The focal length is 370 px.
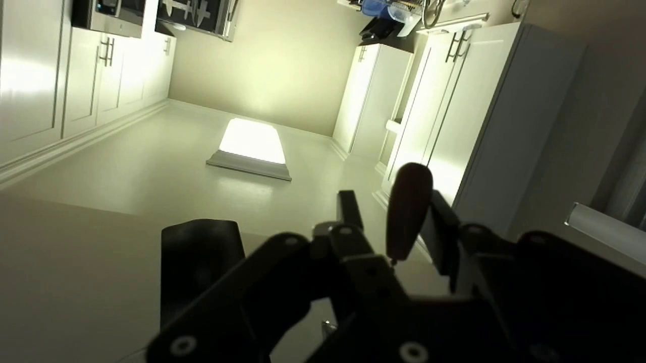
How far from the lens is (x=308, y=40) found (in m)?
4.335

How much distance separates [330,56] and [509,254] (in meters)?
4.592

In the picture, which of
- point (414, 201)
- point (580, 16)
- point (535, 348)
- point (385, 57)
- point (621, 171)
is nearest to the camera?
point (535, 348)

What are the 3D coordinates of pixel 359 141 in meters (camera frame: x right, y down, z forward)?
(0.398, -0.467, 4.277)

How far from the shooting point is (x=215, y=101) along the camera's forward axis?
172.34 inches

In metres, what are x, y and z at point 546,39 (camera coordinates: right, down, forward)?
(1.067, -0.691, 1.785)

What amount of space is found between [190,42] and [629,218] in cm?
414.4

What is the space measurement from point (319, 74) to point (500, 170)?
9.798 ft

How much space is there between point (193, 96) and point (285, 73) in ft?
3.658

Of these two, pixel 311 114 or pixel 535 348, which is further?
pixel 311 114

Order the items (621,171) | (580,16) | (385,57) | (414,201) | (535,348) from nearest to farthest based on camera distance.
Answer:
(535,348)
(414,201)
(621,171)
(580,16)
(385,57)

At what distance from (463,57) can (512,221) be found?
3.458 feet

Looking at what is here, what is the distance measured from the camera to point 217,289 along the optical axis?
9.6 centimetres

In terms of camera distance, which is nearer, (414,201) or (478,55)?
(414,201)

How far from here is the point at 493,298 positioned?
0.289 feet

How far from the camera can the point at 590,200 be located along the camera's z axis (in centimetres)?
157.4

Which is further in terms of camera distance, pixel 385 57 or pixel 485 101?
pixel 385 57

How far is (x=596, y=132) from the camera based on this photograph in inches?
63.40

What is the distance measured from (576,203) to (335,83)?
3.373 m

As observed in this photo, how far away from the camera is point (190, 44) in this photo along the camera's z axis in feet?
13.498

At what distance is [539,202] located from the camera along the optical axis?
186.2 cm

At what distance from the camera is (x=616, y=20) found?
1624 millimetres

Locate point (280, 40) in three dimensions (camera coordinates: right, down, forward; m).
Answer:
(-0.517, -1.646, 4.278)
